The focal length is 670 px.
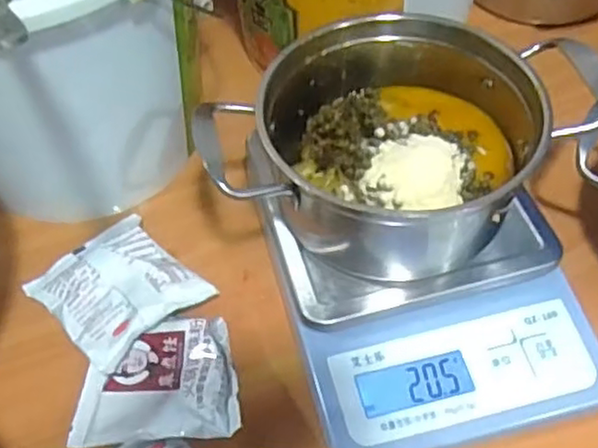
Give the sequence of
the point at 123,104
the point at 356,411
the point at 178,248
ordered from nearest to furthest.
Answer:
the point at 356,411, the point at 123,104, the point at 178,248

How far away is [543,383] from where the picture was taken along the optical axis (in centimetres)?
36.2

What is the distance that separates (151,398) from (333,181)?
0.154 m

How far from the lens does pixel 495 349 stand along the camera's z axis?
1.227 ft

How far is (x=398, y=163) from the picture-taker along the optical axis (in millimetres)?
364

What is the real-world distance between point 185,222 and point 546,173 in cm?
25.3

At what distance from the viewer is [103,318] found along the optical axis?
1.291 ft

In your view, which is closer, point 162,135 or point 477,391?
point 477,391

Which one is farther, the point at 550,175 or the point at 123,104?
the point at 550,175

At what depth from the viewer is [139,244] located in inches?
16.46

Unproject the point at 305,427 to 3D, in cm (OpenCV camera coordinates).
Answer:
(0.4, 11.2, 37.0)

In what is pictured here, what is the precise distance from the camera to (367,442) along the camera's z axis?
1.137 ft

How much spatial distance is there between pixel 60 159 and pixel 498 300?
0.892 ft

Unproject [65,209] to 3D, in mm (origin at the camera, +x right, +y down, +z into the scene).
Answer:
(-157, -10, 445)

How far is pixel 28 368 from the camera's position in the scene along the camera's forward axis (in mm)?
398

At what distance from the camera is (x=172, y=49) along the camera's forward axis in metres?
0.400

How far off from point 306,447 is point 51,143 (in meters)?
0.228

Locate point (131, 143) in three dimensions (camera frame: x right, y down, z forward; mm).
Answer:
(-106, -51, 420)

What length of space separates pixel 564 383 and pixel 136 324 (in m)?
0.235

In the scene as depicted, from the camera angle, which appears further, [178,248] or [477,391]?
[178,248]

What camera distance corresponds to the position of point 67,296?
0.404 metres

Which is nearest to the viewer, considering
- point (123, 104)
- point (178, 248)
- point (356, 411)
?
point (356, 411)

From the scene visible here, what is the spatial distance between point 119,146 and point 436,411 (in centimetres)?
24.2
